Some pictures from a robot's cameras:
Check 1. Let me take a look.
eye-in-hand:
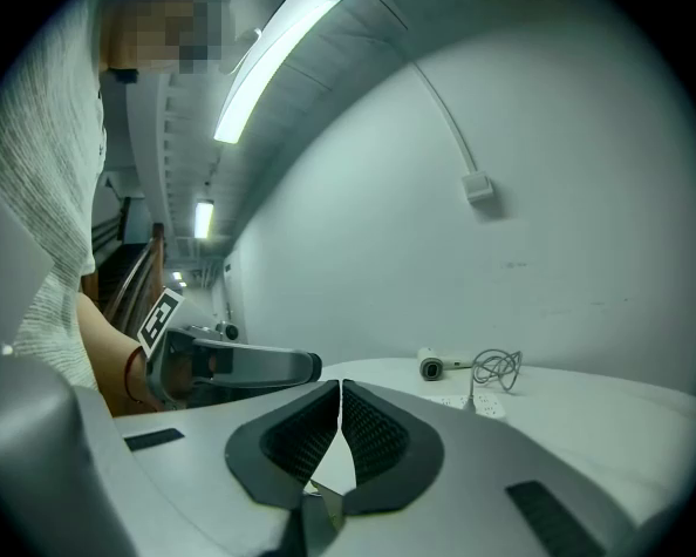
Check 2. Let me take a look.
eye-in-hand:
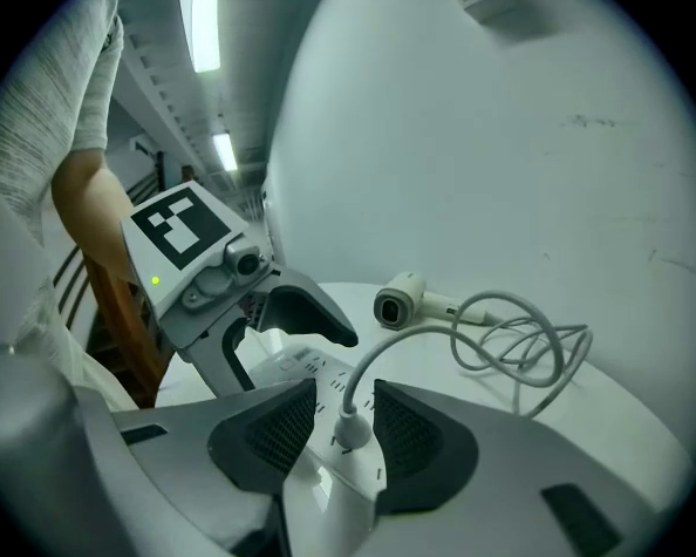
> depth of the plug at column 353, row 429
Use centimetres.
Approx. 9.4cm
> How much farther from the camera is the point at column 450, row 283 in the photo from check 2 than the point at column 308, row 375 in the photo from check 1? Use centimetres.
21.6cm
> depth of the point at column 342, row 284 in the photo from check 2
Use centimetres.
Approx. 54.4cm
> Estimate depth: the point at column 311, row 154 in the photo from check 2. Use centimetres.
Approx. 81.4cm
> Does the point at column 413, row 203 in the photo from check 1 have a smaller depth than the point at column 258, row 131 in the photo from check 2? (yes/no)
Yes
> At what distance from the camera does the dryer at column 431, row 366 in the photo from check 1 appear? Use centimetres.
Approx. 44.5cm
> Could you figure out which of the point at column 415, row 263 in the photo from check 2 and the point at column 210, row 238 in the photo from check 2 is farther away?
The point at column 415, row 263 in the photo from check 2
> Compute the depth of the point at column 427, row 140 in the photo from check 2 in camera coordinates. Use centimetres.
Approx. 29.0cm
